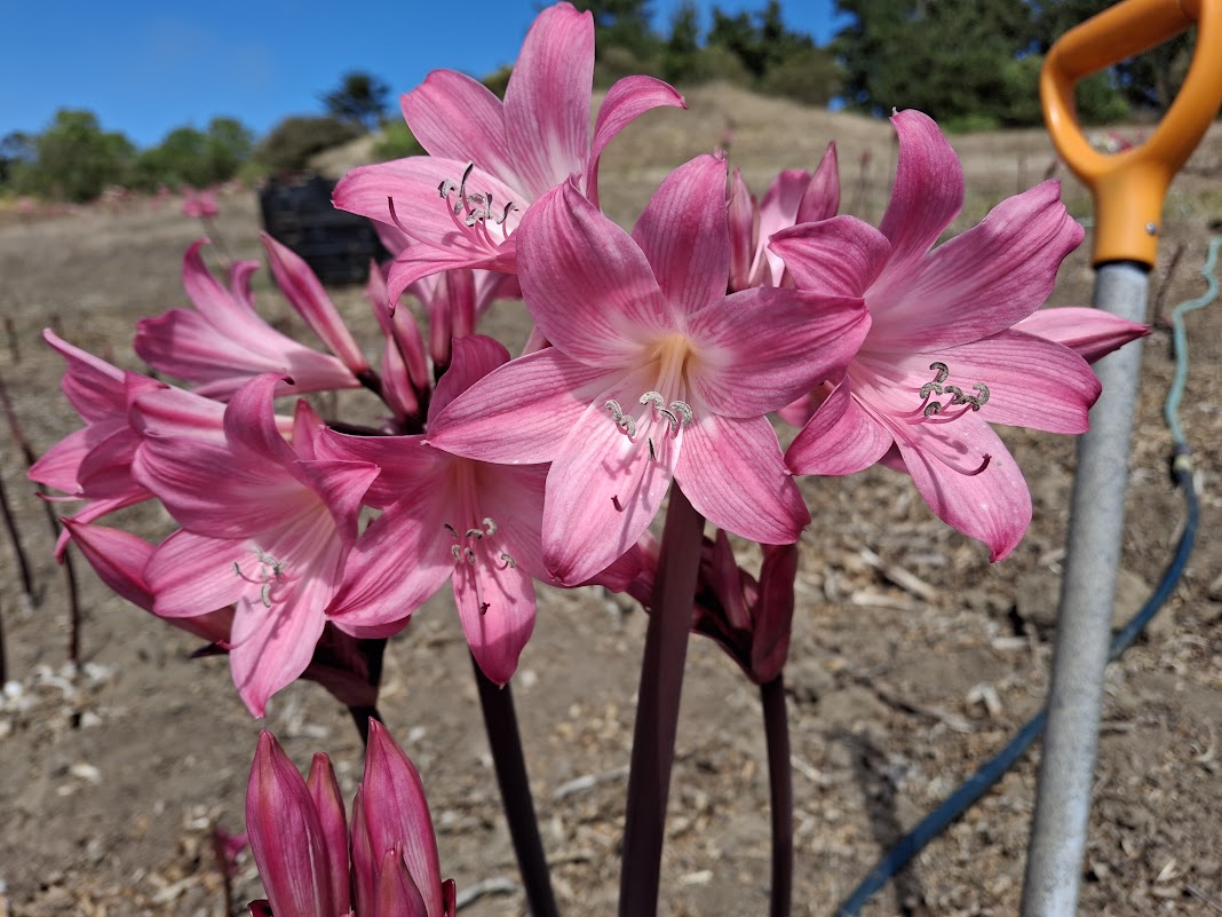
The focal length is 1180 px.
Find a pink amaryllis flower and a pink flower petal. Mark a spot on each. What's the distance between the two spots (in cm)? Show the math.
Pink amaryllis flower: pixel (945, 339), depth ≈ 26.9 cm
Pink flower petal: pixel (604, 488), depth ≈ 26.0 cm
Offset in the image plane ≈ 8.5 cm
Depth offset = 26.9 - 26.0 = 0.9 cm
Distance = √(offset in the image plane² + depth offset²) = √(8.5² + 0.9²) = 8.5 cm
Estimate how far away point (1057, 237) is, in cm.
26.1
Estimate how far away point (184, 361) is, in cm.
30.2
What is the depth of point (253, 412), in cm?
26.7
